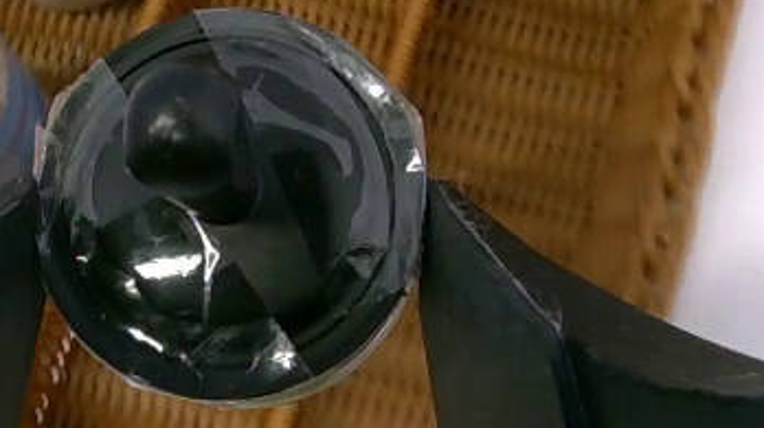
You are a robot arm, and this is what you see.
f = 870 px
**Question:** Tell me if the black cap is wider than 0.03 m.
Options: Yes | No
**Answer:** Yes

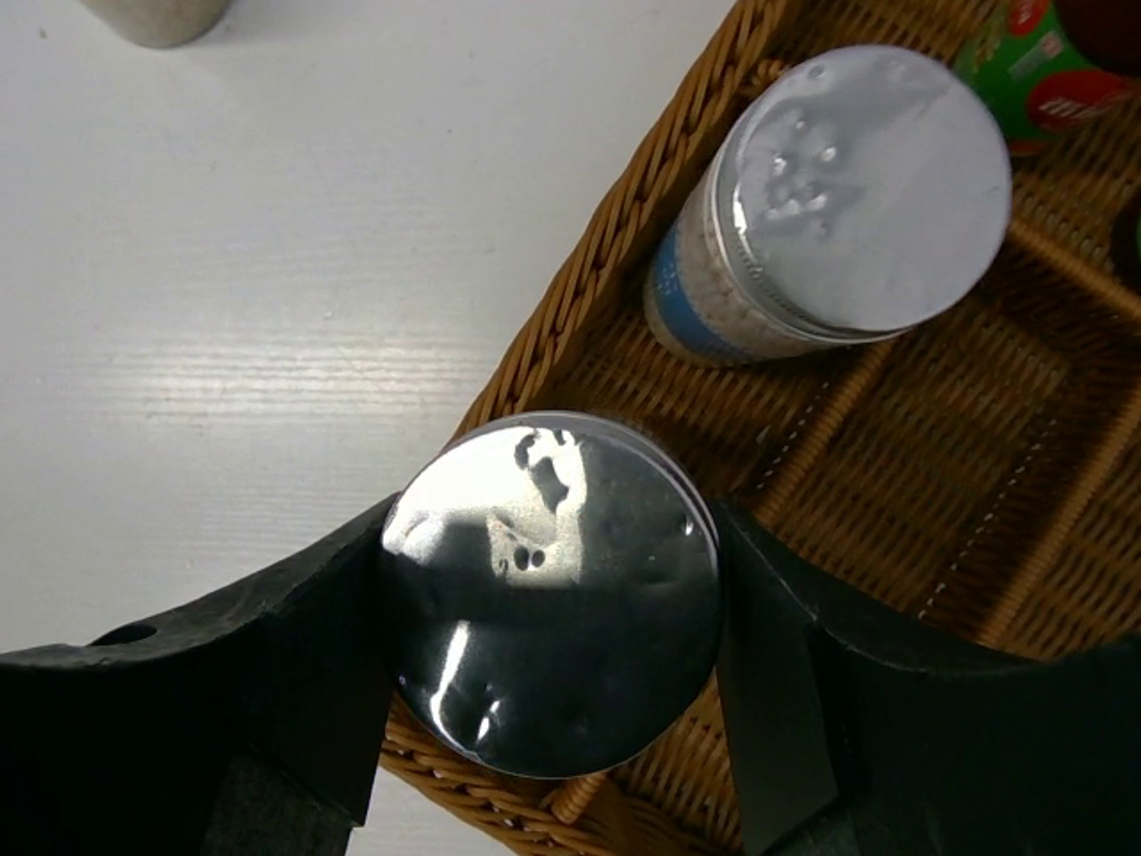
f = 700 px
**Question:** Tell me if the shiny lid near x=553, y=587 is wider than 0.023 m.
Options: Yes | No
**Answer:** Yes

